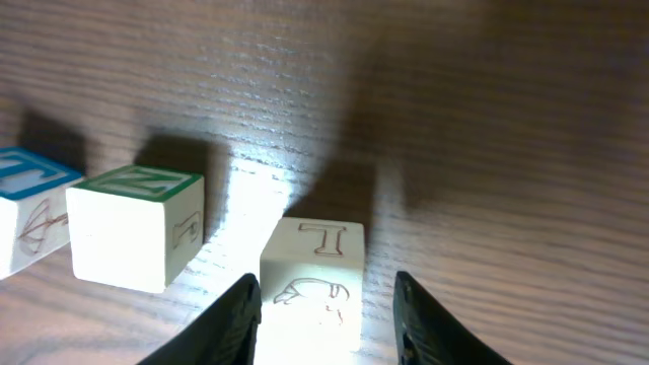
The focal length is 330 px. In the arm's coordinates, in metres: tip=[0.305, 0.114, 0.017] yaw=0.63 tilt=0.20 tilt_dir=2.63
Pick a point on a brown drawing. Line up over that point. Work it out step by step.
Brown drawing: at (311, 289)
Where the gripper would land: (320, 301)
Error right in the picture ≈ -0.002 m
Error up in the picture ≈ 0.005 m
Picture right, in the arm's axes = (cos(yaw), sin(yaw)) = (cos(0.63), sin(0.63)) = (0.808, 0.589)
Picture up, in the arm's axes = (-sin(yaw), cos(yaw)) = (-0.589, 0.808)
Move = error right * picture right + error up * picture up = -0.002 * (0.808, 0.589) + 0.005 * (-0.589, 0.808) = (-0.005, 0.003) m
Target = tip + move = (0.305, 0.114) + (-0.005, 0.003) = (0.300, 0.117) m
Length of the move = sqrt((-0.005)^2 + 0.003^2) = 0.006 m
Already lined up (within 0.02 m)? 0.006 < 0.02, so yes
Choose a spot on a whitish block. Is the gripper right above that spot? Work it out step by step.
Whitish block: at (136, 206)
Where the gripper would land: (320, 301)
Error right in the picture ≈ -0.053 m
Error up in the picture ≈ 0.027 m
Picture right, in the arm's axes = (cos(yaw), sin(yaw)) = (cos(0.63), sin(0.63)) = (0.808, 0.589)
Picture up, in the arm's axes = (-sin(yaw), cos(yaw)) = (-0.589, 0.808)
Move = error right * picture right + error up * picture up = -0.053 * (0.808, 0.589) + 0.027 * (-0.589, 0.808) = (-0.059, -0.009) m
Target = tip + move = (0.305, 0.114) + (-0.059, -0.009) = (0.246, 0.105) m
Length of the move = sqrt((-0.059)^2 + (-0.009)^2) = 0.060 m
Lined up (within 0.02 m)? 0.060 >= 0.02, so no
